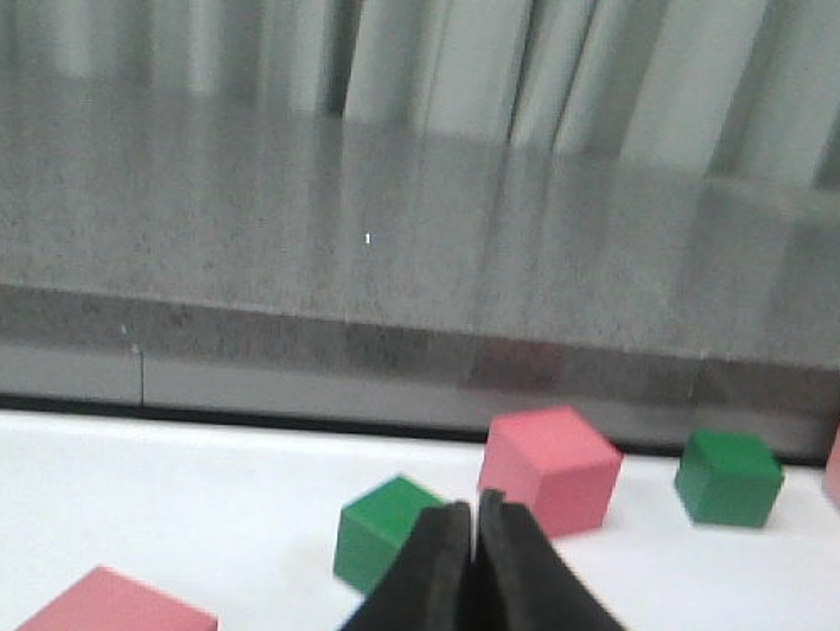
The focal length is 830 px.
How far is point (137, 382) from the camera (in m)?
0.549
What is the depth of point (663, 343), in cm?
57.9
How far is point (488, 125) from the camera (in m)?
1.130
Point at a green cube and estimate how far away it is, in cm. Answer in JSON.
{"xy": [727, 481], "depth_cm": 53.5}
